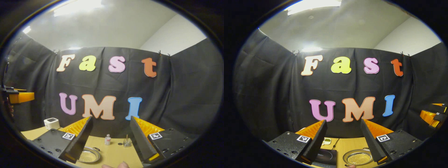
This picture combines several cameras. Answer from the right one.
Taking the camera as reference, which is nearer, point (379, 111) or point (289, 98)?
point (379, 111)

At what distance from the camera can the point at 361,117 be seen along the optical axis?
2.123 ft

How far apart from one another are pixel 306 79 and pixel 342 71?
430 mm

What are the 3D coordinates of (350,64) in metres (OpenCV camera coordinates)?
(0.156, -0.236, 0.764)

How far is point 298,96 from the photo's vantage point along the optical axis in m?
0.82

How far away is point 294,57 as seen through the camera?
3.160 feet

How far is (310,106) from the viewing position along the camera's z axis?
0.78 metres

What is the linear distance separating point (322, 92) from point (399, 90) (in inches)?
33.14

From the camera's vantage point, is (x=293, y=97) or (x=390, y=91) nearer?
(x=390, y=91)

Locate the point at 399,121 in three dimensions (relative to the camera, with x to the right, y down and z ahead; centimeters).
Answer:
(71.2, 49.5, 51.7)

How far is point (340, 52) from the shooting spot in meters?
0.83

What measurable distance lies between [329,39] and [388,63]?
1.03 metres

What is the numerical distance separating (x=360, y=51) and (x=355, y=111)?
30.24 inches

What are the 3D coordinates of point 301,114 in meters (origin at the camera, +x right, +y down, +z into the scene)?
(-0.438, 0.419, 0.788)

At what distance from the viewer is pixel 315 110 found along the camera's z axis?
0.76 metres

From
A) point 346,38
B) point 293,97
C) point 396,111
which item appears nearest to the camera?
point 396,111

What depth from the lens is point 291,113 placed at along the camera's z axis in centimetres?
80.7

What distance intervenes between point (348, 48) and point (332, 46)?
45.9 centimetres

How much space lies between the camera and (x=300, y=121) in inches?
30.73

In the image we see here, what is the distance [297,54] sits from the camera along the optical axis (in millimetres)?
985

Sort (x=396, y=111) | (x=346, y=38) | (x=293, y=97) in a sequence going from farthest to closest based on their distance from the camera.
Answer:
(x=346, y=38) → (x=293, y=97) → (x=396, y=111)

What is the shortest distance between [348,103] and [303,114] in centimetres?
57.7

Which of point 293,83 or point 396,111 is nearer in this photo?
point 396,111
